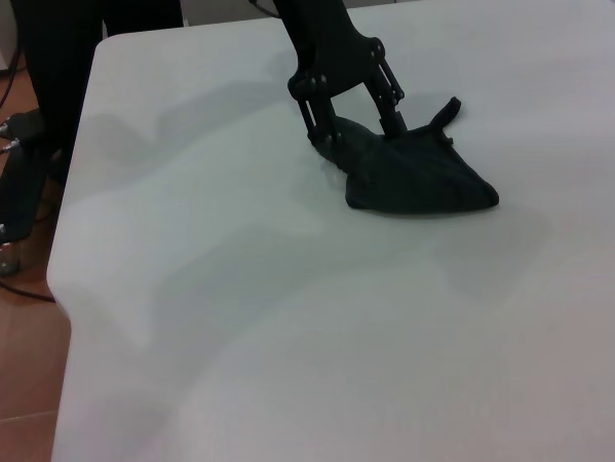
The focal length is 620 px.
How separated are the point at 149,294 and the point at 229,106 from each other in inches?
9.34

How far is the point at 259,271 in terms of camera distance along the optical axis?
0.436m

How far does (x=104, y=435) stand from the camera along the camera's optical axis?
1.143 feet

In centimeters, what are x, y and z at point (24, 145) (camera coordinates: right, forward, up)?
(-72.0, 159.8, 21.8)

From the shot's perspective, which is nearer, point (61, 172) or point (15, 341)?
point (15, 341)

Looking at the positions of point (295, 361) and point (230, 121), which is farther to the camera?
point (230, 121)

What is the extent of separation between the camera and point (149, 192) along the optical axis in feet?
1.648

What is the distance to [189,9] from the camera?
1.731 metres

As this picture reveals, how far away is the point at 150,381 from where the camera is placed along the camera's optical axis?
37.3 centimetres

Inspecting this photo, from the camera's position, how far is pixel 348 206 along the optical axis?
484 millimetres

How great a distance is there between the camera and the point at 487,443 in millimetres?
339

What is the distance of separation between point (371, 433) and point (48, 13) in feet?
3.774

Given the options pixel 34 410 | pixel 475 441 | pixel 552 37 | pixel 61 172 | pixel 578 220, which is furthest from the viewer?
pixel 61 172

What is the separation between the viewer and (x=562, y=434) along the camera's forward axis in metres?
0.342

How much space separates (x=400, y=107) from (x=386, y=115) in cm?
7.8

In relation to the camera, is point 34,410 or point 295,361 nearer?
point 295,361

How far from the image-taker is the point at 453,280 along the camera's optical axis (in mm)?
424

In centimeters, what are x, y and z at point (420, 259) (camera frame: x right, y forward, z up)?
(8.0, 44.1, -2.0)

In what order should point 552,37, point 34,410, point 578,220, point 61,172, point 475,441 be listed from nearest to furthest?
point 475,441 → point 578,220 → point 552,37 → point 34,410 → point 61,172

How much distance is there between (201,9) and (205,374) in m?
1.554

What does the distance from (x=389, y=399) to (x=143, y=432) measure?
0.459 feet

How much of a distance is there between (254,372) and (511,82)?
0.402 meters

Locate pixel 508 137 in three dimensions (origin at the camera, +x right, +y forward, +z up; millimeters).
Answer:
(176, 544, 82)
